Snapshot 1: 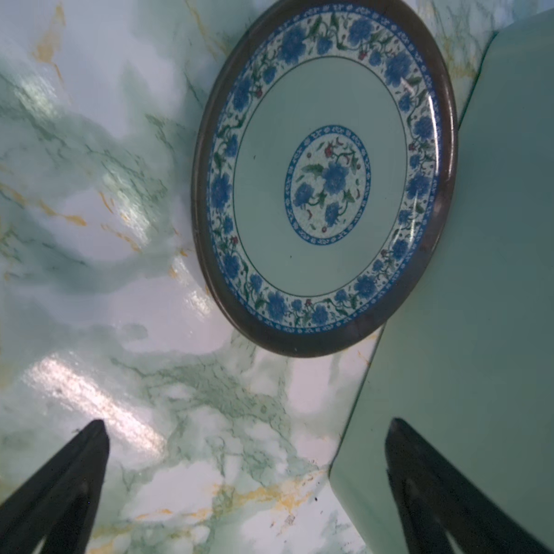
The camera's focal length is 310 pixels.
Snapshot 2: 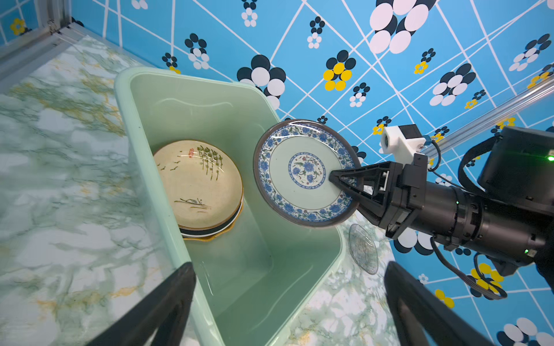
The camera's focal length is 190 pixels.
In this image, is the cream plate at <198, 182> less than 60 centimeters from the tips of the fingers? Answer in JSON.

{"value": true}

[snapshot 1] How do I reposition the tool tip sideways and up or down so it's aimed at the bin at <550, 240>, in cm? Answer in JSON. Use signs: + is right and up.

{"right_cm": 14.4, "up_cm": 3.1}

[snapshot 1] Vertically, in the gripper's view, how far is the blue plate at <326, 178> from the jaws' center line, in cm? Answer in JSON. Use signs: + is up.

{"up_cm": 5.3}

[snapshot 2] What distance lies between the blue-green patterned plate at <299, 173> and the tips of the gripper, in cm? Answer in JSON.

{"value_cm": 18.2}

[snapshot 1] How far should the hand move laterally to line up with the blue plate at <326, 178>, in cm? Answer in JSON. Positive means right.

{"right_cm": 4.2}

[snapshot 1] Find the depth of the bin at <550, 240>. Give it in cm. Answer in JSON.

{"value_cm": 14.4}

